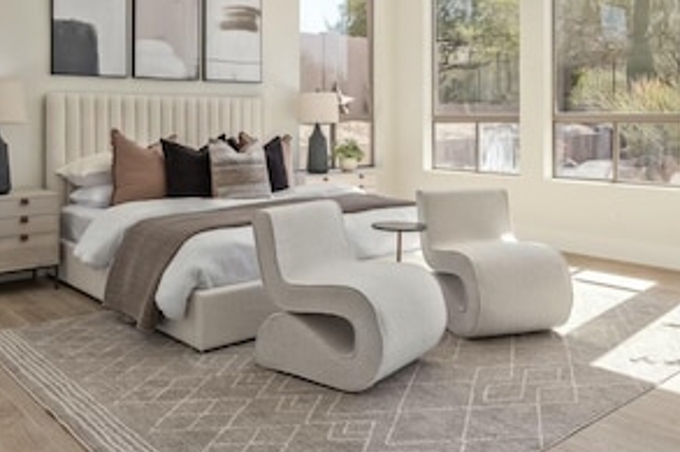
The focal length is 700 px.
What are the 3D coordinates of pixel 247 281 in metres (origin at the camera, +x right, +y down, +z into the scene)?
(-0.48, 0.27, 3.63)

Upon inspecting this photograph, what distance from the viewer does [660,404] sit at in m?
3.03

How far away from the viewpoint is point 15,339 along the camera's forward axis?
3.65 m

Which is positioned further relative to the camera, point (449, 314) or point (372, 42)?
point (372, 42)

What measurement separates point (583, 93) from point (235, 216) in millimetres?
3511

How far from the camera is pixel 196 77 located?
562cm

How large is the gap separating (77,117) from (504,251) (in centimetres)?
314

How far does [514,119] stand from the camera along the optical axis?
642 centimetres

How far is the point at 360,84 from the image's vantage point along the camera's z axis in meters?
7.06

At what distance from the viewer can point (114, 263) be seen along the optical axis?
12.8 feet

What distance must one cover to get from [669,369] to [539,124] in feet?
10.4

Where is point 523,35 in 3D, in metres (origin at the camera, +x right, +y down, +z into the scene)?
(1.65, -1.73, 6.15)

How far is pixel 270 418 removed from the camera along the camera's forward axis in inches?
110

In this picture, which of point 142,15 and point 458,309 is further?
point 142,15

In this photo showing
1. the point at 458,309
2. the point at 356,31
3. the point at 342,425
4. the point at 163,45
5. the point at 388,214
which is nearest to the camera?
the point at 342,425

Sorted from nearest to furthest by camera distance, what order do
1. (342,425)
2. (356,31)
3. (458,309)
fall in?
1. (342,425)
2. (458,309)
3. (356,31)

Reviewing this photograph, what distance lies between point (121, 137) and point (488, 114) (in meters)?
3.52

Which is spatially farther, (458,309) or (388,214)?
(388,214)

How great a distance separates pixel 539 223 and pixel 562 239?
266mm

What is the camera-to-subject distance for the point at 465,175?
6.85 metres

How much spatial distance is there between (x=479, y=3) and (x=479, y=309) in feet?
13.0

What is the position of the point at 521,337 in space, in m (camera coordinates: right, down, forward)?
(0.94, 0.56, 3.83)

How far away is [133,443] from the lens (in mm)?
2563
